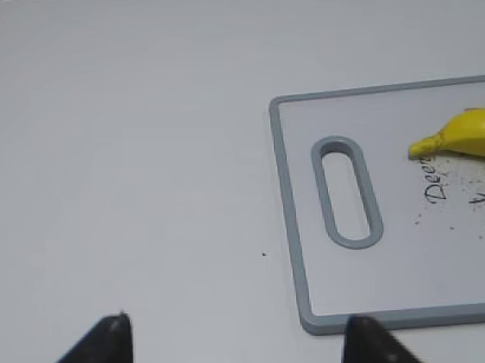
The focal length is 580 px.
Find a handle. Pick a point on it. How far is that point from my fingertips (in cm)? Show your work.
Where the fingertips would meet: at (236, 361), depth: about 12.0 cm
Handle: at (339, 145), depth: about 46.9 cm
Forward = object depth - fingertip depth = 46.9 - 12.0 = 34.9 cm
Right of the fingertips: about 9.0 cm
Down from the fingertips: about -8.1 cm
Distance = sqrt(forward^2 + right^2 + down^2) = sqrt(34.9^2 + 9.0^2 + (-8.1)^2) = 36.9 cm
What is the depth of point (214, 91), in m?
0.536
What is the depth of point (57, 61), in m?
0.594
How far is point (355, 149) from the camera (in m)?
0.463
